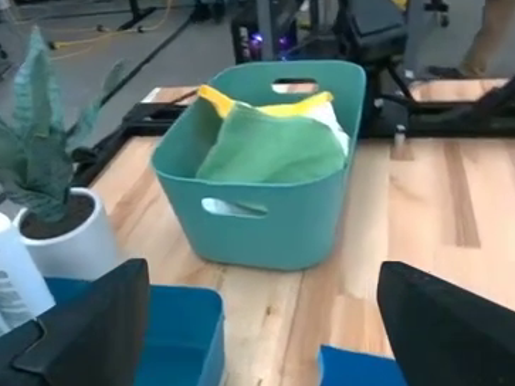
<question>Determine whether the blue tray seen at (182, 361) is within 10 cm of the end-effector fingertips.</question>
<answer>no</answer>
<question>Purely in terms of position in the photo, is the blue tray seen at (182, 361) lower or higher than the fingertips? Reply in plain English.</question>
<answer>The blue tray seen at (182, 361) is lower in the photo.</answer>
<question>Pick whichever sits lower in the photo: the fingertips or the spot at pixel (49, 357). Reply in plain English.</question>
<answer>In the photo, the spot at pixel (49, 357) appears lower than the fingertips.</answer>
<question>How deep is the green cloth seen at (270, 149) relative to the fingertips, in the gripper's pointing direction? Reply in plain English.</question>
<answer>In the gripper's forward direction, the gap from the tips to the green cloth seen at (270, 149) measures 35.3 cm.</answer>
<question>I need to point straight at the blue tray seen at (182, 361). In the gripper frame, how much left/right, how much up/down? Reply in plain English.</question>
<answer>Aligning the claw with the blue tray seen at (182, 361) in the end effector's frame takes 5.0 cm to the left and 20.9 cm down.</answer>
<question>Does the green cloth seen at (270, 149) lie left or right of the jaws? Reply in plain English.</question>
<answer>To reach the green cloth seen at (270, 149), the hand has to go right.</answer>
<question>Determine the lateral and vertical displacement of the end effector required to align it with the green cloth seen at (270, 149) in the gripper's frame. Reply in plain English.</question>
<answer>In the gripper frame, pointing the fingers straight at the green cloth seen at (270, 149) calls for a shift of 3.1 cm to the right and 5.1 cm down.</answer>
